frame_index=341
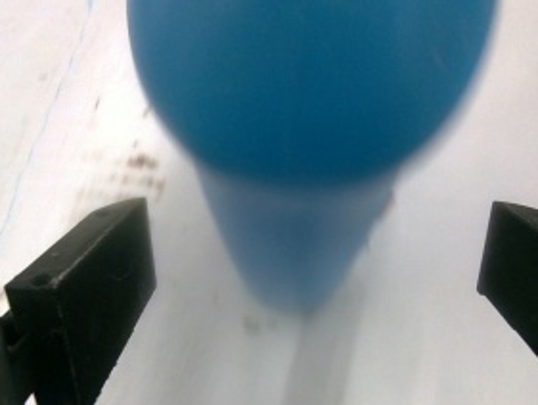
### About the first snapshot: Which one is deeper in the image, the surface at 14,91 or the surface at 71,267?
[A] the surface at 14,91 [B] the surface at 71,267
A

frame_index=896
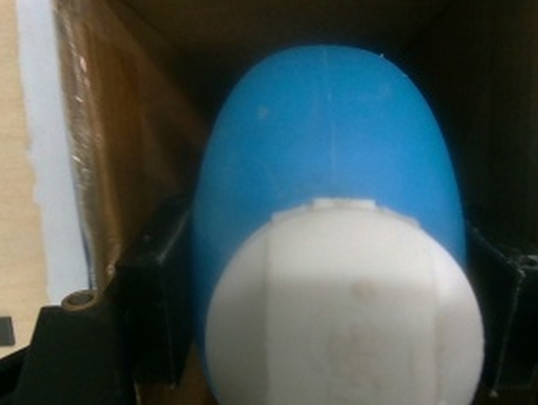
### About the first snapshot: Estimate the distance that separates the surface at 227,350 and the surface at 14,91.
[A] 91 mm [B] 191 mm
B

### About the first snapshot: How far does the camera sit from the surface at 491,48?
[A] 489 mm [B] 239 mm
B

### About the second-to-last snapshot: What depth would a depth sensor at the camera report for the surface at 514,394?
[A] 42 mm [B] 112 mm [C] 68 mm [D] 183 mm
D

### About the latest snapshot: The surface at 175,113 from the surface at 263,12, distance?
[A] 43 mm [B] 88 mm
A

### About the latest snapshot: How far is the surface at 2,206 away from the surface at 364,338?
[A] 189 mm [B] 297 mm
B

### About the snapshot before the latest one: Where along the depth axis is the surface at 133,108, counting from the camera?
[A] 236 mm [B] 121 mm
A

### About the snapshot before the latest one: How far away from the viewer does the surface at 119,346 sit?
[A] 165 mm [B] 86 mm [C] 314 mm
B

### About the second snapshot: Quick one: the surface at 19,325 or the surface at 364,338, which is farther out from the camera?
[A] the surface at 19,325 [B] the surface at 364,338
A

